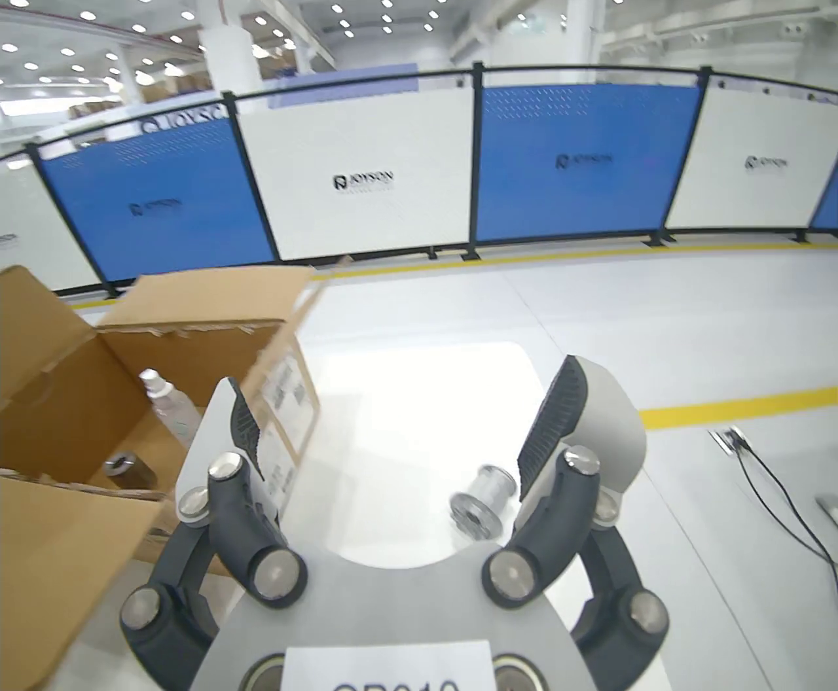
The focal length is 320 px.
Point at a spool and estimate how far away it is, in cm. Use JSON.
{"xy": [484, 498], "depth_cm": 31.2}
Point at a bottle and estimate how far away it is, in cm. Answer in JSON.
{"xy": [167, 402], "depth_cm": 36.7}
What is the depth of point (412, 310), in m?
1.861
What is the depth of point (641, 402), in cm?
118.2
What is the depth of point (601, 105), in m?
1.897
